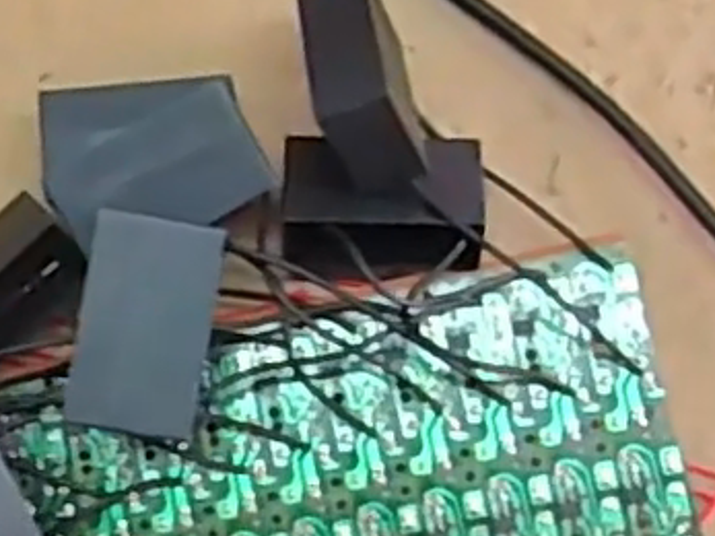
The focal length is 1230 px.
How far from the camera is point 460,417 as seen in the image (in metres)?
0.30

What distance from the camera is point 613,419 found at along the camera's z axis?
29.7cm

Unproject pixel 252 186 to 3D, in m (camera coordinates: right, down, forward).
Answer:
(-0.025, -0.019, 0.287)

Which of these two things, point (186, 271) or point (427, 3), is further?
point (427, 3)

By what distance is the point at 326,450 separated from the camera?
0.973ft

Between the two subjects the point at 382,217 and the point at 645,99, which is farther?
the point at 645,99

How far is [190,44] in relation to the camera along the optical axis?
0.33 m

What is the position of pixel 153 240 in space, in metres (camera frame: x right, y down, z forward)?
(-0.045, -0.006, 0.268)

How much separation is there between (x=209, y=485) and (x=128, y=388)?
0.04 meters

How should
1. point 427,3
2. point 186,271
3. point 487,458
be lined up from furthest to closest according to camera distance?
point 427,3, point 487,458, point 186,271

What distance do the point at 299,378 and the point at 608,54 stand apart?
0.384 feet

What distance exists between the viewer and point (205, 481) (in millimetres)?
295

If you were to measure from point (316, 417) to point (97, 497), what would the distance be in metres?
0.06

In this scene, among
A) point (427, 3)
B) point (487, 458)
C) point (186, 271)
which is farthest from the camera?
point (427, 3)

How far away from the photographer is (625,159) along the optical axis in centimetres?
32.0

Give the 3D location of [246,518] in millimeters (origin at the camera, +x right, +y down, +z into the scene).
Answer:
(-27, 61, 293)

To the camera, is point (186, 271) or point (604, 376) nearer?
point (186, 271)

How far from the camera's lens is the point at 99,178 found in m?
0.29

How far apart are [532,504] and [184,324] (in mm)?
95

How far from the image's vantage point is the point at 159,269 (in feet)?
0.88

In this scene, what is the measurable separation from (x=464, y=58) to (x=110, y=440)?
13.4 centimetres

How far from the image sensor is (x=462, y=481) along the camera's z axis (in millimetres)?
295
